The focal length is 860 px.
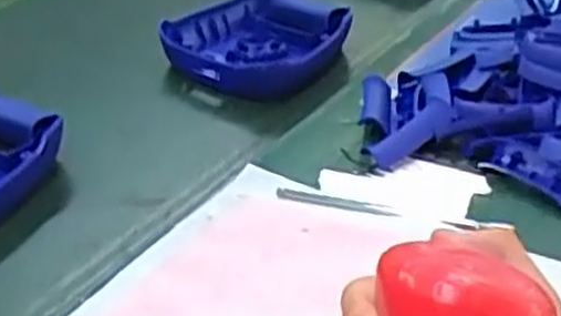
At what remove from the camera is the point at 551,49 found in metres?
0.722

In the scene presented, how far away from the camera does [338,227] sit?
606 mm

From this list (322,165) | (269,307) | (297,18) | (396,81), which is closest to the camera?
(269,307)

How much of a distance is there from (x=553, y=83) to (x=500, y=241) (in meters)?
0.415

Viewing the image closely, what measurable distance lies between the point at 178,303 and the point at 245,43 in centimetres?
38.8

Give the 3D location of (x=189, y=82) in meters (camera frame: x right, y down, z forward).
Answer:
(-0.087, -0.072, 0.819)

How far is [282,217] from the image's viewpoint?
2.034 ft

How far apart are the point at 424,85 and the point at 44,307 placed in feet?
1.192

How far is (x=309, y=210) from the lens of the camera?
2.048ft

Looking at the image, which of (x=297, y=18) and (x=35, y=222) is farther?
(x=297, y=18)

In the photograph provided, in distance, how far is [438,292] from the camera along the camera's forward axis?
277 mm

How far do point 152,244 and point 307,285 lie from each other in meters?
0.114

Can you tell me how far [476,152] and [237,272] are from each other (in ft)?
0.743

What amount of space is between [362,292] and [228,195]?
0.336 meters

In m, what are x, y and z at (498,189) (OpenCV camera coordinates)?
(0.164, 0.023, 0.644)

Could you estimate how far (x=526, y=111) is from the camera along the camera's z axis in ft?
2.284

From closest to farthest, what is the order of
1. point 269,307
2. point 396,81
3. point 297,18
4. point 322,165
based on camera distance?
point 269,307 < point 322,165 < point 396,81 < point 297,18

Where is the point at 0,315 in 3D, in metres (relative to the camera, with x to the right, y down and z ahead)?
(-0.188, 0.106, 0.576)

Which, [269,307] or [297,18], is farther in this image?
[297,18]

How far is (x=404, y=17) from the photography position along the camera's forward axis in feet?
3.253

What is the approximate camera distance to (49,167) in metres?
0.665

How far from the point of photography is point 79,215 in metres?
0.656

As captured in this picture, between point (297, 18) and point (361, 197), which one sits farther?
point (297, 18)
